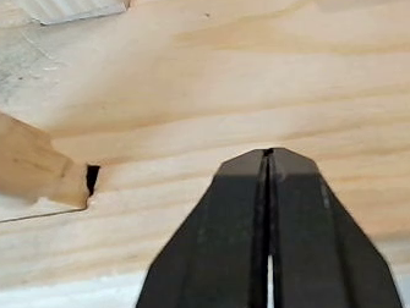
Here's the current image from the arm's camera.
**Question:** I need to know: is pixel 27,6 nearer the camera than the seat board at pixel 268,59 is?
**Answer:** No.

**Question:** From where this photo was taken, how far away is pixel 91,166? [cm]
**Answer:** 12.4 cm from the camera.

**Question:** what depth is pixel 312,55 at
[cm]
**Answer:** Pixel 312,55 sits about 12.5 cm away.

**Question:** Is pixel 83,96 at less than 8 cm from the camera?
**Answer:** No.

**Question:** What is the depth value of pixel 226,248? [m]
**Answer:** 0.064 m, roughly.

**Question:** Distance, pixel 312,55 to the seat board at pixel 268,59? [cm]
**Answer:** It's about 1.6 cm.

